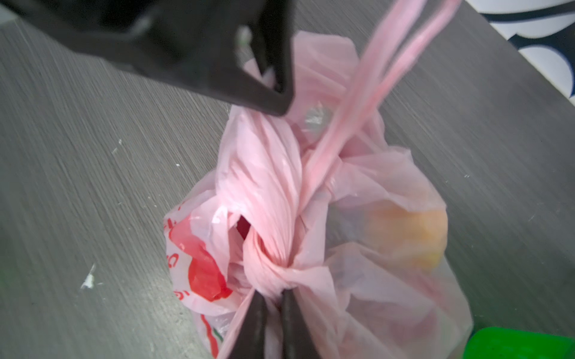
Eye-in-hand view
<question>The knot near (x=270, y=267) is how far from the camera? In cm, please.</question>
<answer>The depth is 8.3 centimeters.</answer>
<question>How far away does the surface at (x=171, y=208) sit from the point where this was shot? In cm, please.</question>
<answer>It's 21.3 centimeters away.</answer>
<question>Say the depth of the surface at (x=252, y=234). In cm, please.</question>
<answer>Somewhere near 8.7 centimeters.</answer>
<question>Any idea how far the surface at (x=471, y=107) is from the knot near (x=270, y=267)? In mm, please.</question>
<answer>Straight line: 343 millimeters.</answer>
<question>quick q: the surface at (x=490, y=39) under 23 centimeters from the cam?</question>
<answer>No.</answer>
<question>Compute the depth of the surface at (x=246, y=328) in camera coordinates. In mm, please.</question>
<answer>Around 67 millimeters.</answer>
